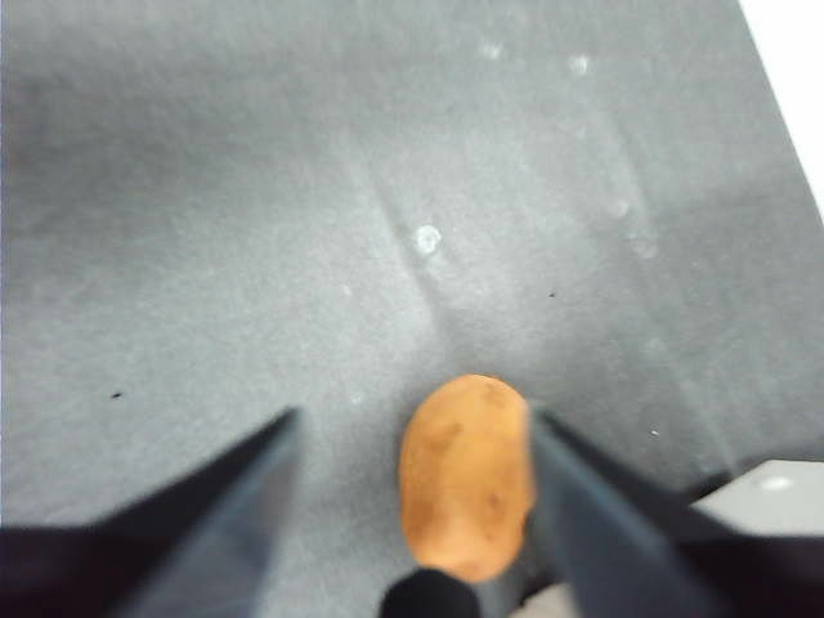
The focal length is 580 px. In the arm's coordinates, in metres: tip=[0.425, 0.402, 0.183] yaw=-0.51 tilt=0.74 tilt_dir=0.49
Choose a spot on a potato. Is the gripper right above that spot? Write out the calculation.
Potato: pixel (468, 486)
Spot straight below the gripper: (267, 430)
Gap right in the image ≈ 0.077 m
Gap up in the image ≈ -0.022 m
Image right, in the arm's axes = (cos(yaw), sin(yaw)) = (cos(-0.51), sin(-0.51)) = (0.873, -0.488)
Image up, in the arm's axes = (-sin(yaw), cos(yaw)) = (0.488, 0.873)
Move = gap right × image right + gap up × image up = 0.077 × (0.873, -0.488) + (-0.022) × (0.488, 0.873) = (0.056, -0.057) m
New position = tip + move = (0.425, 0.402) + (0.056, -0.057) = (0.481, 0.345) m
Distance to move = √(0.056² + (-0.057)²) = 0.080 m
Lined up (within 0.02 m)? 0.080 ≥ 0.02, so no
